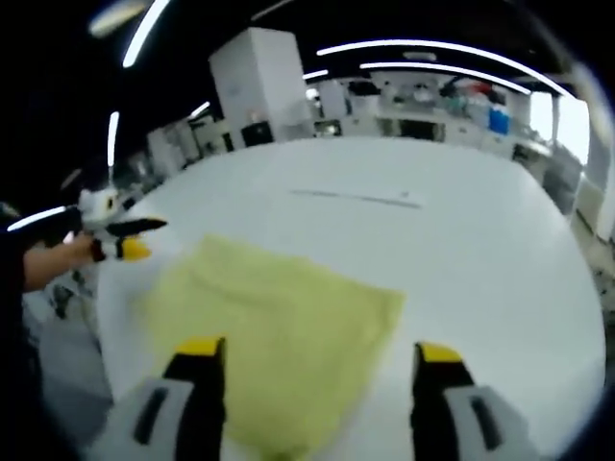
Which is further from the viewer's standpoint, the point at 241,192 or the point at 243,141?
the point at 243,141

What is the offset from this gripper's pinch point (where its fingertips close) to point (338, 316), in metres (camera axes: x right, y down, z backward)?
(0.013, 0.013, -0.070)

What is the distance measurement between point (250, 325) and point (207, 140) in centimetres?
662.6

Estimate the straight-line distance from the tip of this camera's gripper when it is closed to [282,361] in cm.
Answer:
7.9

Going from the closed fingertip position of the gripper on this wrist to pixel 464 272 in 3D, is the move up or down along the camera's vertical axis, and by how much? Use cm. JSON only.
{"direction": "up", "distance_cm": 2.7}

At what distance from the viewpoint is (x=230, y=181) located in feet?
2.221

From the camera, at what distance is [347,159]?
1.953ft

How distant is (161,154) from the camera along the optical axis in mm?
4043

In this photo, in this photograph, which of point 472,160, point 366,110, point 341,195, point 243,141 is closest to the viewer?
point 341,195

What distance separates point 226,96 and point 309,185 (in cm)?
306.8

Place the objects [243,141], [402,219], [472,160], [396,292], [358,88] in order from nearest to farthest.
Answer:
[396,292]
[402,219]
[472,160]
[243,141]
[358,88]

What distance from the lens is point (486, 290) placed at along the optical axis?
0.575 ft

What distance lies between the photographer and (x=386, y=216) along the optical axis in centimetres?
32.3

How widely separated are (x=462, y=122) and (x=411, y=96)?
12.710 ft

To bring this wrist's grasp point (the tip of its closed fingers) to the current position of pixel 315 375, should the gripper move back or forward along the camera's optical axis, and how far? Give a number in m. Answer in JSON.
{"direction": "forward", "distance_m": 0.027}

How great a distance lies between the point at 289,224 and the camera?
0.358 m

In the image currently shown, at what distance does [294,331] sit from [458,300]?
0.185 meters

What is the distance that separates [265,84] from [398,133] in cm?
207.7

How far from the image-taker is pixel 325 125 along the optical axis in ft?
10.182

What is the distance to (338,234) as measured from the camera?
30.9 centimetres

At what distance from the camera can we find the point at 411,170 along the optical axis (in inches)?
18.10

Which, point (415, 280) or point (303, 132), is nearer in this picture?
point (415, 280)

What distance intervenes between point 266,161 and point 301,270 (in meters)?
0.676

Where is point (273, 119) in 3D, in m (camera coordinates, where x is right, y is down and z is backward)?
(-0.558, -1.749, -2.267)

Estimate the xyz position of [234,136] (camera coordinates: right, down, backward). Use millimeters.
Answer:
(-1257, -1775, -2640)

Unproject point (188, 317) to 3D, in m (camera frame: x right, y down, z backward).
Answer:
(-0.173, 0.093, -0.228)

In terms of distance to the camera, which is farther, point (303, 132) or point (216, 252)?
point (303, 132)
